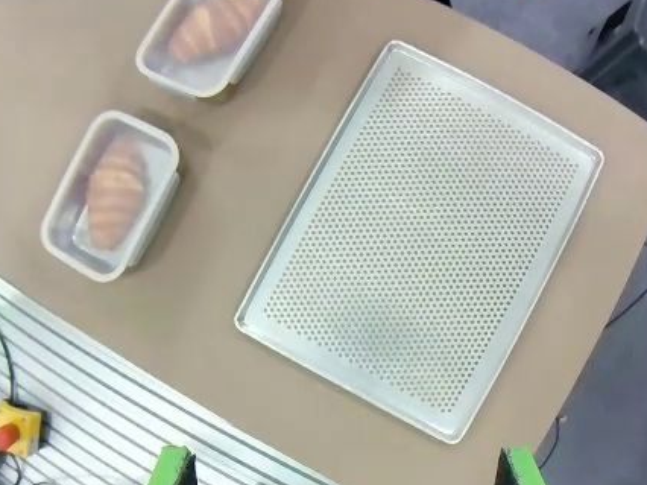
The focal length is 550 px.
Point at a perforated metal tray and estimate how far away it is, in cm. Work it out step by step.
Location: (422, 236)
Opposite edges: (308, 178), (535, 301)
Size in pixels = sqrt((535 - 308)^2 + (301 - 178)^2) = 258 px
Physical size: about 30.9 cm
Distance from the camera = focal length * physical size / size in pixels = 550 * 30.9 / 258 = 65.9 cm
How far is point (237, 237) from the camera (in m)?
0.657
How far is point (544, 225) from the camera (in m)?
0.634
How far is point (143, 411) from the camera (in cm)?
80.9
